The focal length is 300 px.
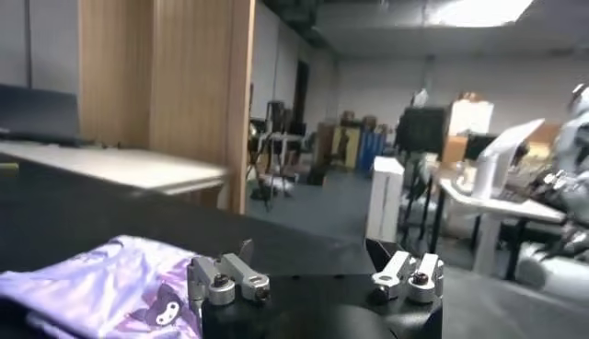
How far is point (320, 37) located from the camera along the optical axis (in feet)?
25.390

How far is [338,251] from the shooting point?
1.916 feet

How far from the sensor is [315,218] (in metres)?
3.535

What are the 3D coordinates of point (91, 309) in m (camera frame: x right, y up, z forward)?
(-0.208, -0.137, 0.305)

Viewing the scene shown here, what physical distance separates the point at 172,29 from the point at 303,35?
688.8 cm

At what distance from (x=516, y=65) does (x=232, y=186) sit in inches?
317.69

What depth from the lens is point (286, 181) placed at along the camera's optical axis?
5.330 m

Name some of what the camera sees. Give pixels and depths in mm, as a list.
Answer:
- shirt (101,280): 344 mm

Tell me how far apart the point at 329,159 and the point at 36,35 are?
6.355 metres

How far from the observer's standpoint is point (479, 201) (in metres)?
1.208

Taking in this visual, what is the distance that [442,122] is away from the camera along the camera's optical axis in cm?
202.3

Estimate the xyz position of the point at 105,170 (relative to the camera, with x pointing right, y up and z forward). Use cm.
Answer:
(-67.7, 1.4, 106.7)

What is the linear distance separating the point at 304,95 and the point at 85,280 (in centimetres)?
847.2

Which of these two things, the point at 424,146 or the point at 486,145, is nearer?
the point at 424,146

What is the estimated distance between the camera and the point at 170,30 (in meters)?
1.688

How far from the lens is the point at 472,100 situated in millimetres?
6907

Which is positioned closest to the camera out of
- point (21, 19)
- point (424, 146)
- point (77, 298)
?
point (77, 298)

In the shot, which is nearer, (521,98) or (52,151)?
(52,151)
